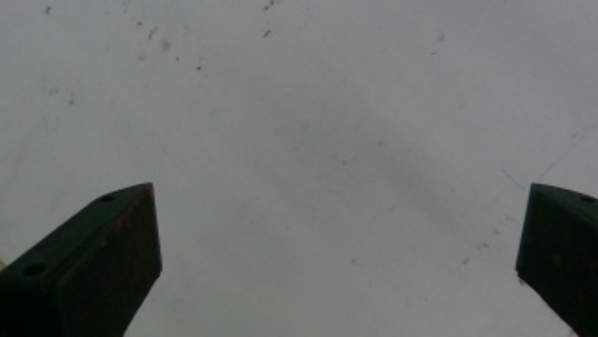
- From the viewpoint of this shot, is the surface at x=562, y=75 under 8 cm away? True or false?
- false
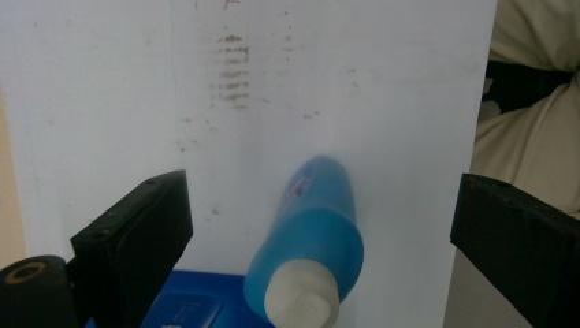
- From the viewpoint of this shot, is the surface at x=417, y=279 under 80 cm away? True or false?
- true
